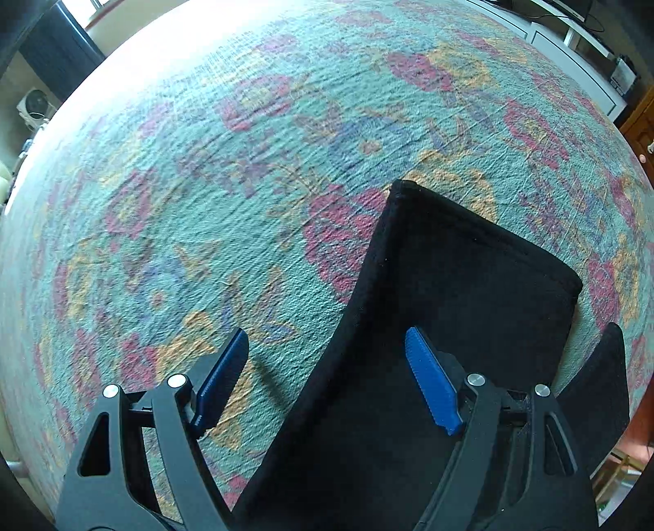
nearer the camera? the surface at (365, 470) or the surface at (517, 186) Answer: The surface at (365, 470).
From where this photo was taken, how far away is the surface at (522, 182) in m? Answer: Looks like 0.131 m.
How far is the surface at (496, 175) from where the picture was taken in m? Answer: 0.134 m or so.
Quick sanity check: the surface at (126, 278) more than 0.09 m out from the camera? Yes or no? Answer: Yes.
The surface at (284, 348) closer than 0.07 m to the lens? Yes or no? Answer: No.
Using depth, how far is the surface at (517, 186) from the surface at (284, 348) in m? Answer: About 0.181 m apart.
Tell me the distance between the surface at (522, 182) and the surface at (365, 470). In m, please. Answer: roughly 0.210 m
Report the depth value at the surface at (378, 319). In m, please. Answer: Maybe 0.124 m.
